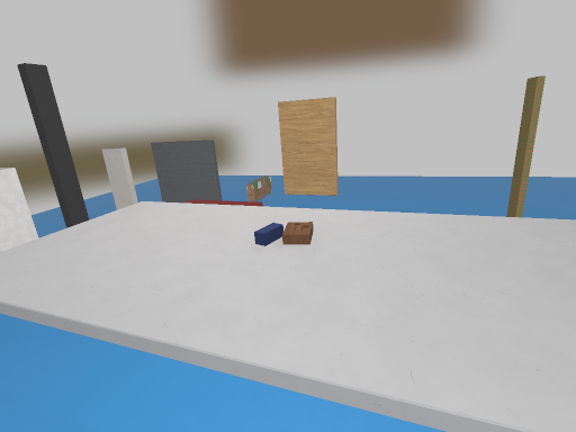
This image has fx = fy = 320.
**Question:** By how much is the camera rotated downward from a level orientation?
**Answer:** Approximately 18 deg

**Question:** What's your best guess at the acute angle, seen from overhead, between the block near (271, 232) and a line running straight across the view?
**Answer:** Approximately 54 deg

